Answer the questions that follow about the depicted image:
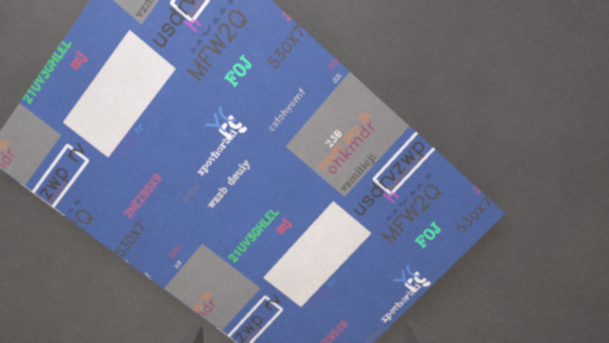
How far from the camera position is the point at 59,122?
0.672ft

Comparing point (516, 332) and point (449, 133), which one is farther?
point (516, 332)

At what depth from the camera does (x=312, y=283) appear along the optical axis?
0.226 metres

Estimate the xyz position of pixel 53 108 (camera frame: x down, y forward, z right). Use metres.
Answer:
(-0.035, 0.203, -0.137)

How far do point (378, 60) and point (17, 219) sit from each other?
237mm

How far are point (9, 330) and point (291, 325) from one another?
0.187 meters

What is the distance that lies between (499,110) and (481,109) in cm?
1.0

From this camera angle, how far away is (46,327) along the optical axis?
24.4 centimetres

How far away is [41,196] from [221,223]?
10.4 centimetres

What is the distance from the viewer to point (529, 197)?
0.740 ft

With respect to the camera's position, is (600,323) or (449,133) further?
(600,323)

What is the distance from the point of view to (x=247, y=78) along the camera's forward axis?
0.656 feet

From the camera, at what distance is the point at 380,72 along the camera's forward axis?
0.689 feet

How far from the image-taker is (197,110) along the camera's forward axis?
204mm

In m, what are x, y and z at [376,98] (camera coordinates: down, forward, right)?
(-0.040, 0.202, 0.039)

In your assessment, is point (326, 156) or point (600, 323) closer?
point (326, 156)

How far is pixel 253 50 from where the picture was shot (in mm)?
197
